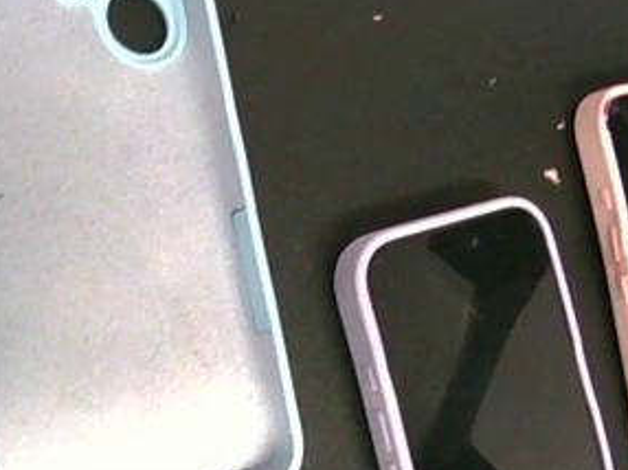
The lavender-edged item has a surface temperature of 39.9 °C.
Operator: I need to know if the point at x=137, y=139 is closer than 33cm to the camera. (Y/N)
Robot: Y
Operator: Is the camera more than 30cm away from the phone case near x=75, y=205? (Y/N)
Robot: N
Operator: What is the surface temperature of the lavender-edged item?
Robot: Its surface temperature is 39.9 °C.
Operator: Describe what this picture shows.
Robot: A large silvery item with a light blue edge lies on a dark surface beside a lavender-edged phone-shaped item and part of a pink-edged one.
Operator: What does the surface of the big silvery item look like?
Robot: Finely speckled, with a soft sheen.
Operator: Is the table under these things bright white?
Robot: No, it's a dark surface.
